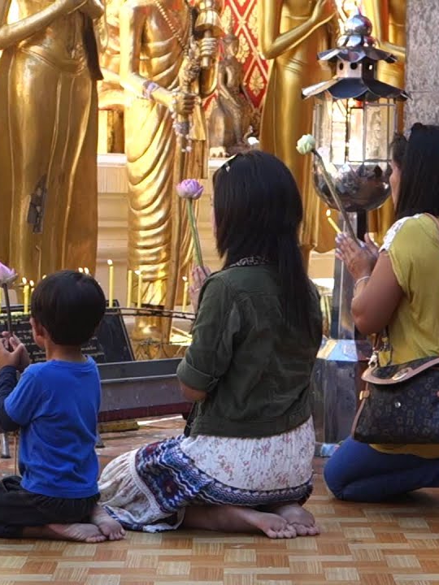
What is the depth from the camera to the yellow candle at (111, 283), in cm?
610.9
